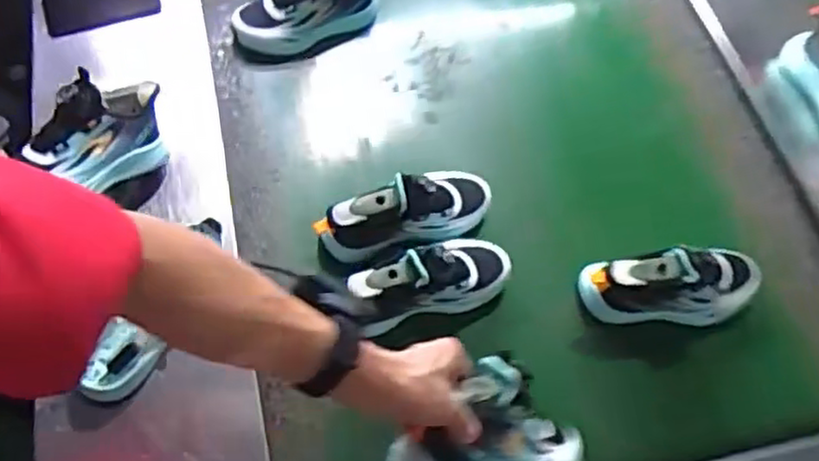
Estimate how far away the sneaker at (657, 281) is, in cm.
84.5
